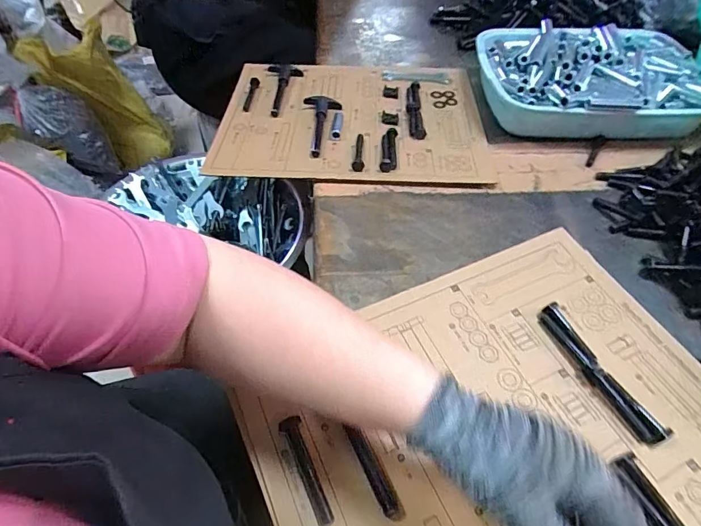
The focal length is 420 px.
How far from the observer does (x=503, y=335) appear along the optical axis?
385mm

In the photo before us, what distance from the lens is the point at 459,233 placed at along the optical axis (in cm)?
48.0

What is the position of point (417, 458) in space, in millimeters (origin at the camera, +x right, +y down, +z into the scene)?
(51, 149, 317)

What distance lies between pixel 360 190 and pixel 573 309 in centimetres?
27.3

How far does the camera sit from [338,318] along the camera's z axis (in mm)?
259

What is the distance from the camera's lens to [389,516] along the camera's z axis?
292 millimetres

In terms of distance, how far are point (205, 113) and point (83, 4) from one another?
1.722 meters

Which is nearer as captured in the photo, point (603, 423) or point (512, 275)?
point (603, 423)

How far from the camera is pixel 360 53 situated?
783 mm

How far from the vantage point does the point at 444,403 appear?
233 mm

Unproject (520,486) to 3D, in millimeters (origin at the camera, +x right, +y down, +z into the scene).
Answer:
(86, 113, 211)

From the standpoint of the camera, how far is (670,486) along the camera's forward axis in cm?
31.2

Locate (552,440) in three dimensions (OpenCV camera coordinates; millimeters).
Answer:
(107, 94, 221)

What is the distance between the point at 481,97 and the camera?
0.667 m

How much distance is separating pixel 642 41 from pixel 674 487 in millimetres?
648

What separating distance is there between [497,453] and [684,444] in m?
0.225

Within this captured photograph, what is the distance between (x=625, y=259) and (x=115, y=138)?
1.923 metres

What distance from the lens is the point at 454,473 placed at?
22.6cm

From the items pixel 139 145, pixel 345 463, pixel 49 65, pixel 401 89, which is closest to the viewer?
pixel 345 463

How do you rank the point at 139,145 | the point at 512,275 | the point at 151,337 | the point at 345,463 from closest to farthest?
the point at 151,337 → the point at 345,463 → the point at 512,275 → the point at 139,145

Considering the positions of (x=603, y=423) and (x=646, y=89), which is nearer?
(x=603, y=423)

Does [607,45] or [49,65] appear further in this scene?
[49,65]

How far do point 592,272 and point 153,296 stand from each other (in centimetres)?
40.9
